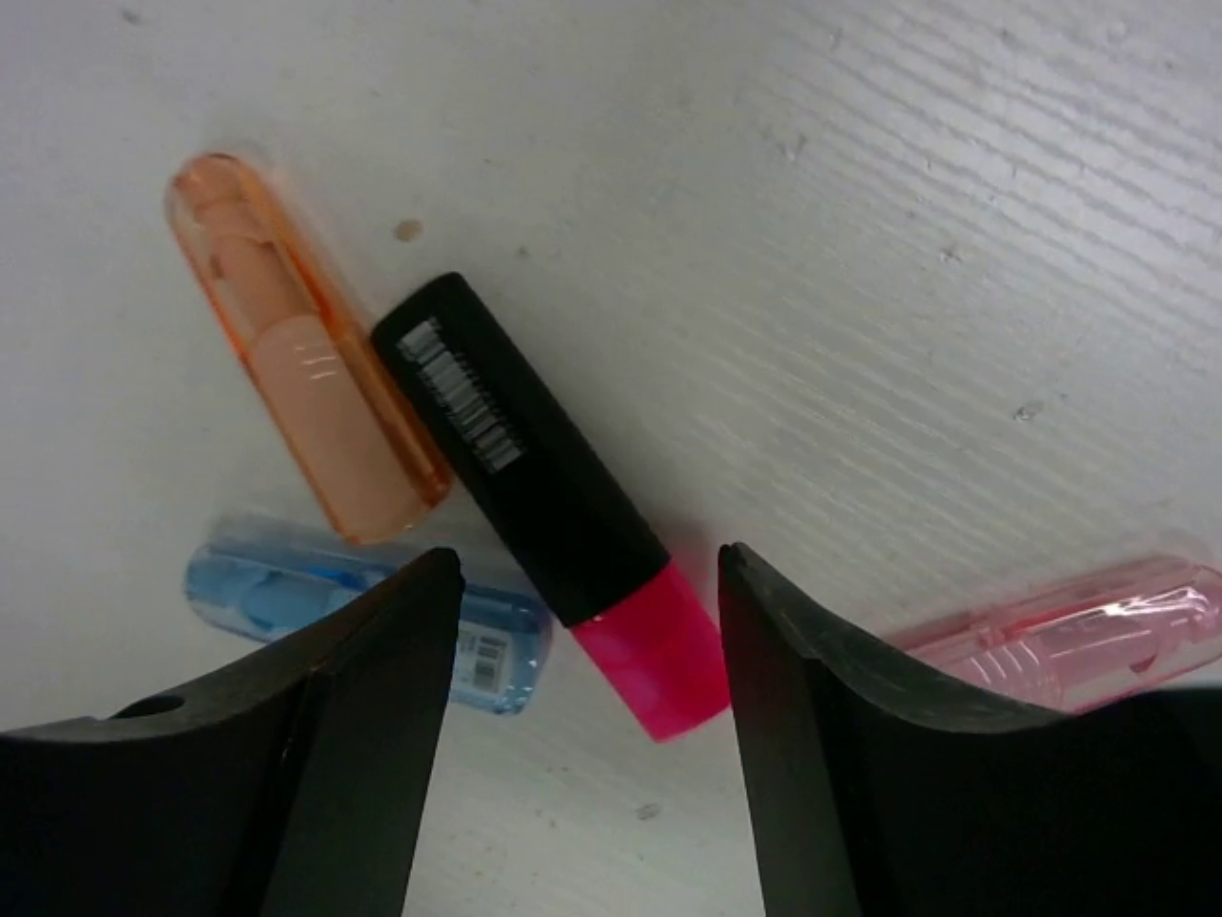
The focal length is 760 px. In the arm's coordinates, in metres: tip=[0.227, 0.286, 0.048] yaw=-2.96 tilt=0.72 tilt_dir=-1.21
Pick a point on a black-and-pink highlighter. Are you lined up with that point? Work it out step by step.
Black-and-pink highlighter: at (537, 480)
Where the gripper would land, going straight down: (588, 561)
Error right in the picture ≈ -0.009 m
Error up in the picture ≈ 0.017 m
Picture right, in the arm's axes = (cos(yaw), sin(yaw)) = (cos(-2.96), sin(-2.96)) = (-0.984, -0.181)
Picture up, in the arm's axes = (-sin(yaw), cos(yaw)) = (0.181, -0.984)
Move = error right * picture right + error up * picture up = -0.009 * (-0.984, -0.181) + 0.017 * (0.181, -0.984) = (0.012, -0.015) m
Goal = tip + move = (0.227, 0.286) + (0.012, -0.015) = (0.239, 0.271) m
Distance to move = sqrt(0.012^2 + (-0.015)^2) = 0.019 m
Lined up (within 0.02 m)? 0.019 < 0.02, so yes
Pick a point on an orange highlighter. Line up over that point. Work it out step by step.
Orange highlighter: at (308, 344)
Where the gripper would land, going straight down: (588, 561)
Error right in the picture ≈ -0.056 m
Error up in the picture ≈ 0.043 m
Picture right, in the arm's axes = (cos(yaw), sin(yaw)) = (cos(-2.96), sin(-2.96)) = (-0.984, -0.181)
Picture up, in the arm's axes = (-sin(yaw), cos(yaw)) = (0.181, -0.984)
Move = error right * picture right + error up * picture up = -0.056 * (-0.984, -0.181) + 0.043 * (0.181, -0.984) = (0.063, -0.032) m
Goal = tip + move = (0.227, 0.286) + (0.063, -0.032) = (0.290, 0.254) m
Distance to move = sqrt(0.063^2 + (-0.032)^2) = 0.071 m
Lined up already (within 0.02 m)? 0.071 >= 0.02, so no
